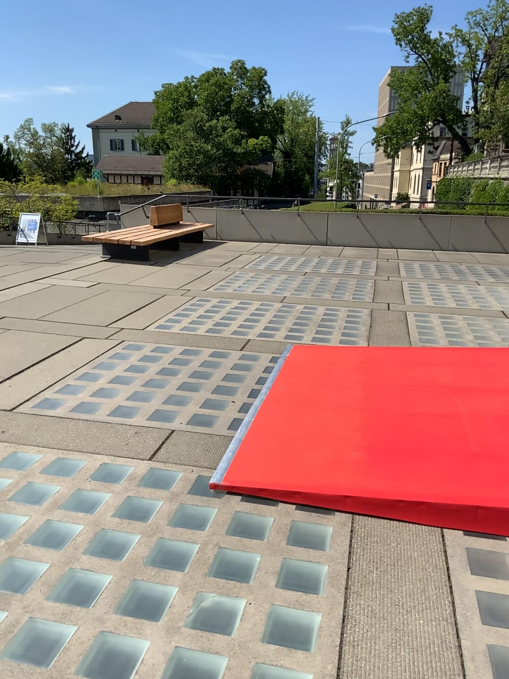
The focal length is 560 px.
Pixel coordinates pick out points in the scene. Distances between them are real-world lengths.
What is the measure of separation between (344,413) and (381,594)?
154 centimetres

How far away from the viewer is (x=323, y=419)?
3.52 meters

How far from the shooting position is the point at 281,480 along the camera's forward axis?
9.23 feet

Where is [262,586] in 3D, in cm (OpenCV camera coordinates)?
(3, 98, 217)

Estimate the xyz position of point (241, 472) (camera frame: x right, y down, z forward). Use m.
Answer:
(-0.06, 0.73, 2.94)

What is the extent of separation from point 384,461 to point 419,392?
1.04 meters

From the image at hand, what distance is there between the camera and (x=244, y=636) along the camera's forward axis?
6.34 ft

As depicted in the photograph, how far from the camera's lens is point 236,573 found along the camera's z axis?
7.40ft

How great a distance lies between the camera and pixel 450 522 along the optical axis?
8.25 feet

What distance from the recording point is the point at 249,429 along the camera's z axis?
342 cm

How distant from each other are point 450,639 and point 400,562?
403 mm

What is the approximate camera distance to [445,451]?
3.01 meters

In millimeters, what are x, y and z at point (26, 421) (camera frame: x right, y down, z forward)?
(-1434, 567, 3559)

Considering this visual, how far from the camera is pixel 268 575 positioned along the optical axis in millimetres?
2227

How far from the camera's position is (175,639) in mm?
1917
